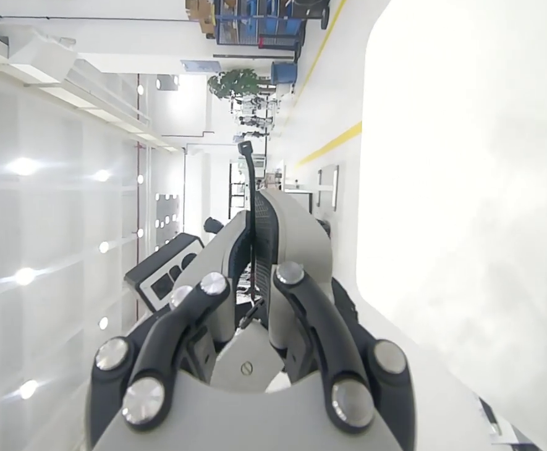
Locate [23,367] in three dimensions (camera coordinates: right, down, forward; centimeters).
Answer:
(-390.5, 218.6, 415.9)

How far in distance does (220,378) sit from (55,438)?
684.2cm

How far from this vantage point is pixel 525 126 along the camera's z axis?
266 millimetres

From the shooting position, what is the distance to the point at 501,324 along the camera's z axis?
29.4 centimetres

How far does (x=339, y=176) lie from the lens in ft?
9.082

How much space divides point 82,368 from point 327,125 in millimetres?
6162

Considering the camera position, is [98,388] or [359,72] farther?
[359,72]

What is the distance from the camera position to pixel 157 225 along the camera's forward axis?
7169 mm

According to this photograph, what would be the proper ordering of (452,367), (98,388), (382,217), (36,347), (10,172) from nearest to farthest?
(98,388), (452,367), (382,217), (10,172), (36,347)

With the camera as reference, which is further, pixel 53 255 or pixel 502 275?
pixel 53 255

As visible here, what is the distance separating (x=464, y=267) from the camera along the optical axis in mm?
337

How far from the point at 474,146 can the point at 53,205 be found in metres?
6.001

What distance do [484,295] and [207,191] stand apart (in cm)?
715.6

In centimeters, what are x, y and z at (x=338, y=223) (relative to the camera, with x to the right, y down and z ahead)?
(62.0, -3.8, 275.8)

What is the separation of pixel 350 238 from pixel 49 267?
199.53 inches

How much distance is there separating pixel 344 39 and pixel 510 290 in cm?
303.5

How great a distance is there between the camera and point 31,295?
424.6 cm

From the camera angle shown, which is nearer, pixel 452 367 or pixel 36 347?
pixel 452 367

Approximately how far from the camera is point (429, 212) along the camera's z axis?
398mm

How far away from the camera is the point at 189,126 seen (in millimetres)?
6912

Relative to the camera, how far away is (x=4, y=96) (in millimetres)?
3816

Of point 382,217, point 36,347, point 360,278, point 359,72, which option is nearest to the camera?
point 382,217

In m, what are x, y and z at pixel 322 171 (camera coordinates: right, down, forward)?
(0.562, -0.650, 3.238)
